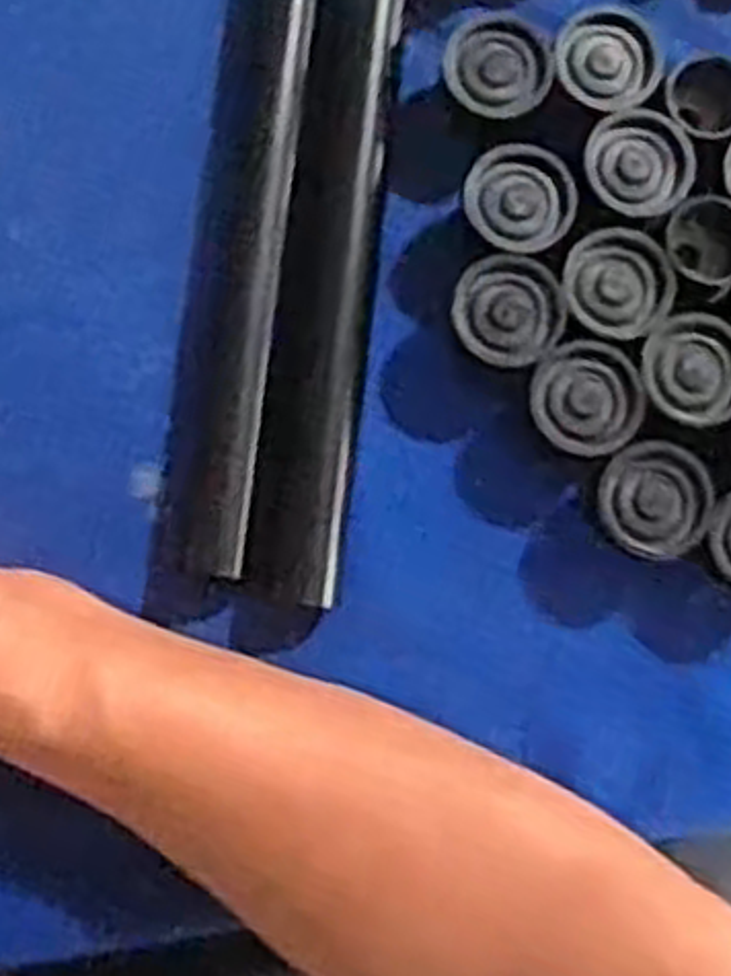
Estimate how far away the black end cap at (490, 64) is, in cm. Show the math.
Endpoints: (440, 70), (552, 70)
Actual span: about 3.7 cm
Apparent span = 552 - 440 = 112 px
Focal length: about 1360 px
Depth = focal length * actual span / apparent span = 1360 * 3.7 / 112 = 44.9 cm
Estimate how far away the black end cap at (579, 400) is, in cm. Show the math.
Endpoints: (586, 342), (586, 460)
Actual span: about 3.8 cm
Apparent span = 460 - 342 = 118 px
Depth = focal length * actual span / apparent span = 1360 * 3.8 / 118 = 43.8 cm
